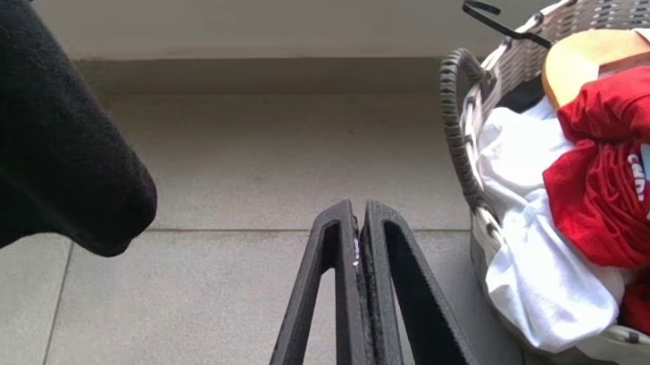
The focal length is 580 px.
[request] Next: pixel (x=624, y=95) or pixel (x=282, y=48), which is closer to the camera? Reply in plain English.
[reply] Of pixel (x=624, y=95) and pixel (x=282, y=48), the shallower in depth is pixel (x=624, y=95).
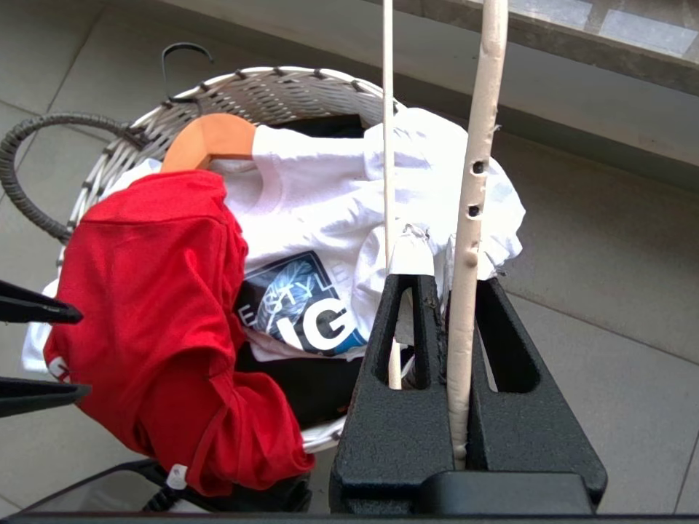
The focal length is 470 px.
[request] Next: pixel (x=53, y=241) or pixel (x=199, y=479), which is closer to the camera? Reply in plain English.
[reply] Of pixel (x=53, y=241) and pixel (x=199, y=479), the shallower in depth is pixel (x=199, y=479).
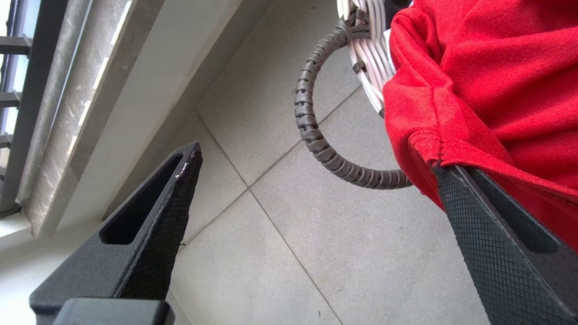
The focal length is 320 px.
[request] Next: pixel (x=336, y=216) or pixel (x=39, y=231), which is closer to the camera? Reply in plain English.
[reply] Of pixel (x=336, y=216) and pixel (x=39, y=231), the shallower in depth is pixel (x=336, y=216).
